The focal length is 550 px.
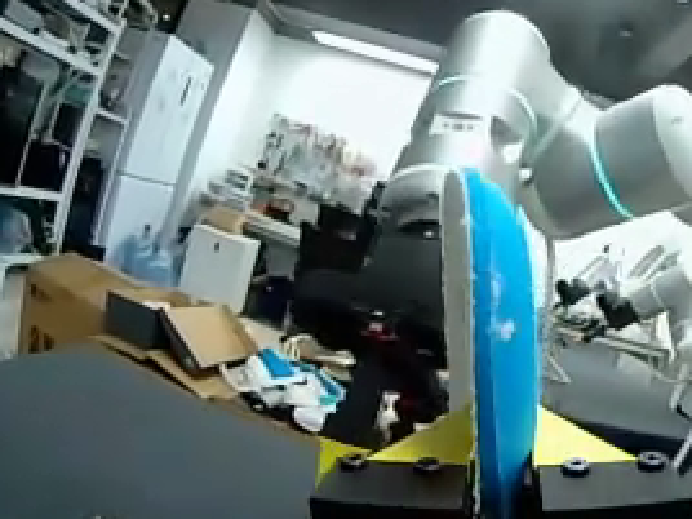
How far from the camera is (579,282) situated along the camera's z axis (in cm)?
200.0

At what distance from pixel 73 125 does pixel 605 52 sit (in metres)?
4.284

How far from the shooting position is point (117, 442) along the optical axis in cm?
56.5

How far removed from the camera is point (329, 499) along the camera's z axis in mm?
81

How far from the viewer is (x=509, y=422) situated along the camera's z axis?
0.295 ft

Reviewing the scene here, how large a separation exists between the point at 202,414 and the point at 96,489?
0.270m

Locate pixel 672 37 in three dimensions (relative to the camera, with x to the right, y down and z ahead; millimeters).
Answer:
(2264, -1605, 3151)

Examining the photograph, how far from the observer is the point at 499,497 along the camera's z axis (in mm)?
88

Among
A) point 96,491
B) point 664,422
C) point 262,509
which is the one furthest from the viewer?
point 664,422

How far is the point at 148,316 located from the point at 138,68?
2.881 meters

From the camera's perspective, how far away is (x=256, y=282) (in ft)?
14.783

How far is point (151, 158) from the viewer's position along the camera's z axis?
404.7 centimetres

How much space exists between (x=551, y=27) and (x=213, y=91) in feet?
9.929

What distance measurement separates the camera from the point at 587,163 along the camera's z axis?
422 mm

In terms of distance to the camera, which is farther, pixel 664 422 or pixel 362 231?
pixel 362 231

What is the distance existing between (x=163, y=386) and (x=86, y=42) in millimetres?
3352

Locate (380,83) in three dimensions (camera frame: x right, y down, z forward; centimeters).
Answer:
(28.3, -163.3, 493.5)

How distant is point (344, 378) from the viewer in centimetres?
155.4

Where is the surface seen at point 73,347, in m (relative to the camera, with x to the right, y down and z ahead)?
(-0.437, 0.141, 0.778)

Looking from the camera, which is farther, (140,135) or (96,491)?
(140,135)

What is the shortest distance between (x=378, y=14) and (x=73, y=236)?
312.7 centimetres

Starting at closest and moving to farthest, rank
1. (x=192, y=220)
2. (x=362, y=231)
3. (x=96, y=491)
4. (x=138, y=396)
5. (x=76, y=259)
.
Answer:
(x=96, y=491), (x=138, y=396), (x=76, y=259), (x=362, y=231), (x=192, y=220)

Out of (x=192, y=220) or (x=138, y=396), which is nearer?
(x=138, y=396)
